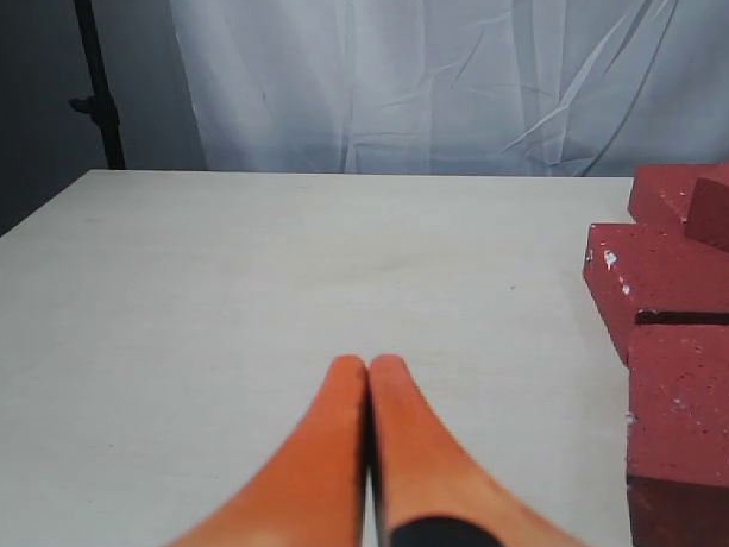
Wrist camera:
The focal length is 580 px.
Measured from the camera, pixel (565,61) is 64cm away.
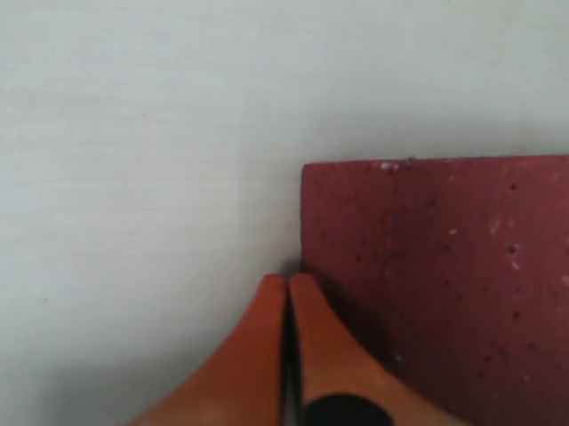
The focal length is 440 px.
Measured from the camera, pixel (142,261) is 12cm away.
